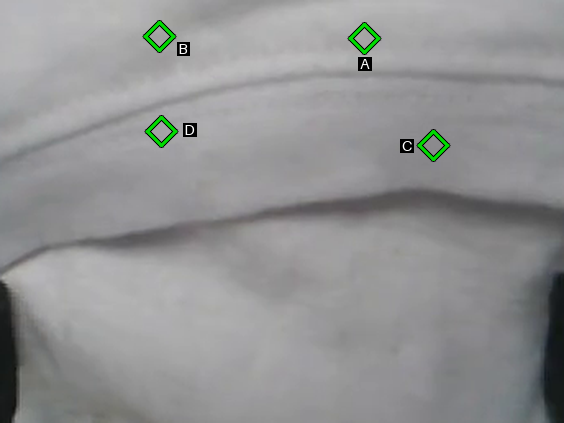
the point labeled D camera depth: 10.8 cm
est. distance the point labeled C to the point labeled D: 3.6 cm
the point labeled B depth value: 10.4 cm
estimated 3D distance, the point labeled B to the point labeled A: 2.7 cm
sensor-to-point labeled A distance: 9.9 cm
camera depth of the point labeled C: 10.7 cm
